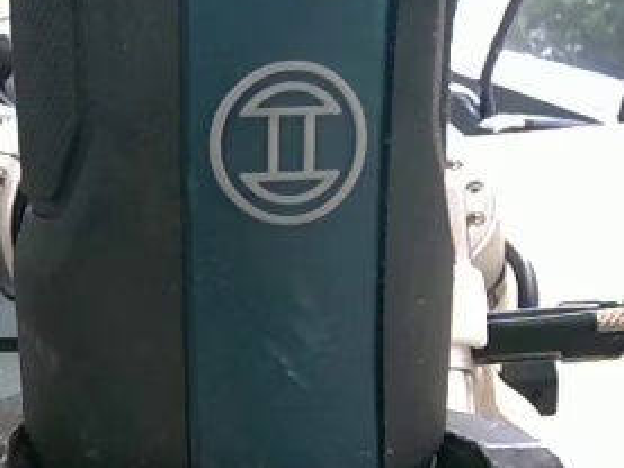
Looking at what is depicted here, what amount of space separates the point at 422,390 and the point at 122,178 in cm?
3.0

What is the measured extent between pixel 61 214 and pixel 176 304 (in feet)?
0.038

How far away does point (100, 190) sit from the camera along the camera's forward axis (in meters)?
0.065

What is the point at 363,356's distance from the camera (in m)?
0.069

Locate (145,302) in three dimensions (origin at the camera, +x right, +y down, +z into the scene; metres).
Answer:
(-0.013, 0.005, 0.066)

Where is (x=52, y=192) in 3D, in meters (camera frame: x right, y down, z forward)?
(-0.020, -0.003, 0.067)

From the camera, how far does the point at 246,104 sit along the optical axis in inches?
2.53

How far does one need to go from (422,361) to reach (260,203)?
0.019m

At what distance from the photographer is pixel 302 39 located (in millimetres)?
65

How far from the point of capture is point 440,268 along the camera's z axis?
0.072 m

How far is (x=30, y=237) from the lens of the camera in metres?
0.069

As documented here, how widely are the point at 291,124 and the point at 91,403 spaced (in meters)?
0.027

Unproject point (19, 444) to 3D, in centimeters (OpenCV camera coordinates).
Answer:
(-2.6, 1.9, 7.4)

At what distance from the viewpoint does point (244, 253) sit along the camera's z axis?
0.214ft

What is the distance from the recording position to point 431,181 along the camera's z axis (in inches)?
2.75

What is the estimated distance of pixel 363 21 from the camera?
0.216 ft

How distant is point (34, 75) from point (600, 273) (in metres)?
0.422
